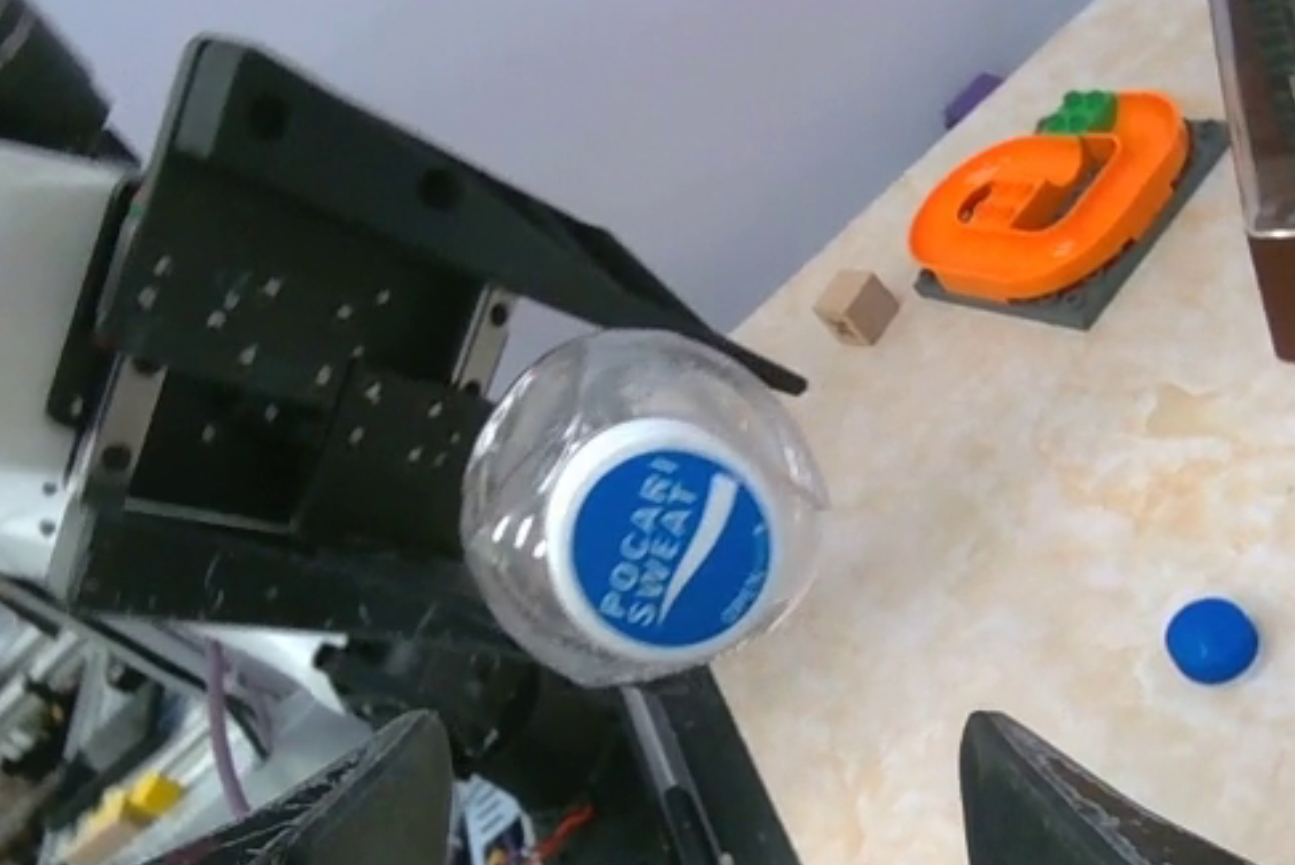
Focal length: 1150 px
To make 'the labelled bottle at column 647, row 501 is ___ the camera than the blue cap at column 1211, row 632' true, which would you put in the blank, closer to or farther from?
Closer to.
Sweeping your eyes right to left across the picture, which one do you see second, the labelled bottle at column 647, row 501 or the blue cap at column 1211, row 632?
The labelled bottle.
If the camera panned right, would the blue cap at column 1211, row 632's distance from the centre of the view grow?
No.
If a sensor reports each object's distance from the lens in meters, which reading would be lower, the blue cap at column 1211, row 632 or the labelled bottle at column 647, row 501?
The labelled bottle.
